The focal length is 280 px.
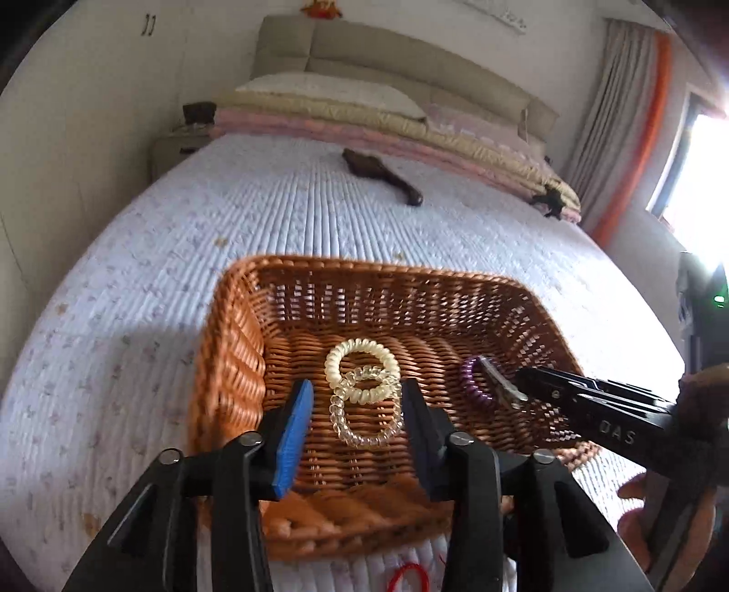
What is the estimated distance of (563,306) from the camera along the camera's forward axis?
0.40m

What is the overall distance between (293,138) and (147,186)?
1.01 metres

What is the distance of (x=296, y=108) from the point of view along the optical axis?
748 mm

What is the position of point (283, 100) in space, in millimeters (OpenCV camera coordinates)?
(-253, -707, 725)

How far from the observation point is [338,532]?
88mm

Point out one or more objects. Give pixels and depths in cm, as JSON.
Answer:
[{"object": "quilted bed", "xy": [136, 273], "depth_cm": 23.3}]

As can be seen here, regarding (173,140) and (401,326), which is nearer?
(401,326)

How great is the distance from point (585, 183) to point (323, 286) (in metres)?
2.28

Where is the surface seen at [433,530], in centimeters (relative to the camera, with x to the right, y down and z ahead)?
(3.4, 10.0, 9.6)

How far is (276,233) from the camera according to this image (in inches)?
13.26

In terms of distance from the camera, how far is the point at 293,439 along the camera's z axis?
0.08 metres

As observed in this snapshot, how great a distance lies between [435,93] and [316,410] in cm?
165.0

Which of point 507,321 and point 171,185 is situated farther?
point 171,185

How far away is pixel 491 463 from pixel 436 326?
7.71 inches

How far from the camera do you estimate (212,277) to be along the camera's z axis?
0.26 meters

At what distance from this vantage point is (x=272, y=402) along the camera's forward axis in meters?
0.17

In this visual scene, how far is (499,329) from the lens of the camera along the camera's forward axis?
26.9cm

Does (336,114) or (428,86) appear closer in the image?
(336,114)
